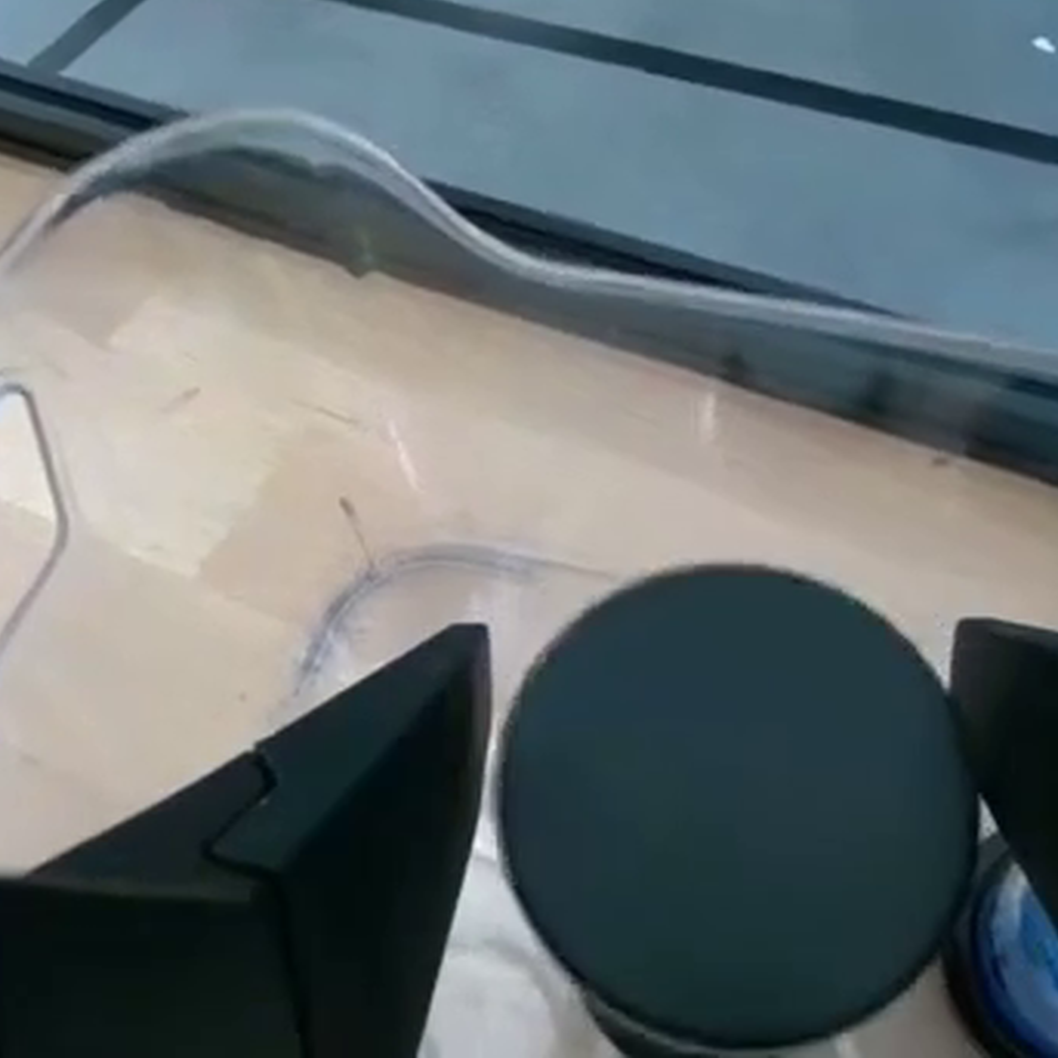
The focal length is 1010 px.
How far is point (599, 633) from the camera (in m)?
0.11
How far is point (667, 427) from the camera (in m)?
0.25
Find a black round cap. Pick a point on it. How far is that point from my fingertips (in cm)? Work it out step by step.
Where the fingertips would meet: pixel (737, 669), depth: about 10.9 cm
Black round cap: pixel (720, 781), depth: about 9.8 cm
Ahead = object depth - fingertip depth = 9.8 - 10.9 = -1.1 cm
Right of the fingertips: about -0.3 cm
Down from the fingertips: about 0.9 cm
Total distance = sqrt(ahead^2 + right^2 + down^2) = sqrt((-1.1)^2 + (-0.3)^2 + 0.9^2) = 1.5 cm
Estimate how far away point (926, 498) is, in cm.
23.7
